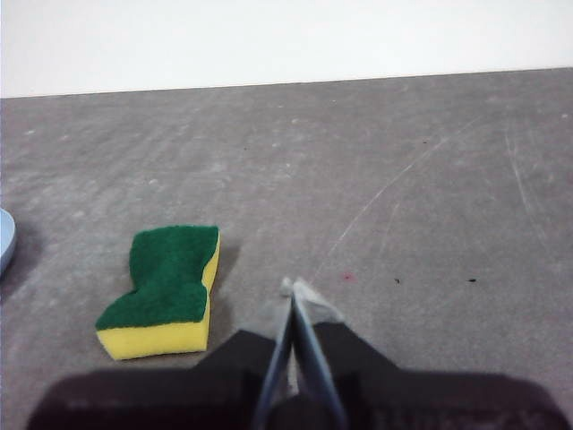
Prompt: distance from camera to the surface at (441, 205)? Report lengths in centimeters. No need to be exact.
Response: 38 centimeters.

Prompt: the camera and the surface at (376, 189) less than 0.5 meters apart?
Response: Yep.

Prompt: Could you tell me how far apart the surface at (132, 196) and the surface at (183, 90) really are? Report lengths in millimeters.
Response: 408 millimeters.

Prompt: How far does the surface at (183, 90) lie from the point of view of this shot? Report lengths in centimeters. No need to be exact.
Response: 78 centimeters.

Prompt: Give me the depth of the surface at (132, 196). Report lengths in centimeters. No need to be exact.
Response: 44 centimeters.

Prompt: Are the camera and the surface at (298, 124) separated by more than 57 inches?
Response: Nope.

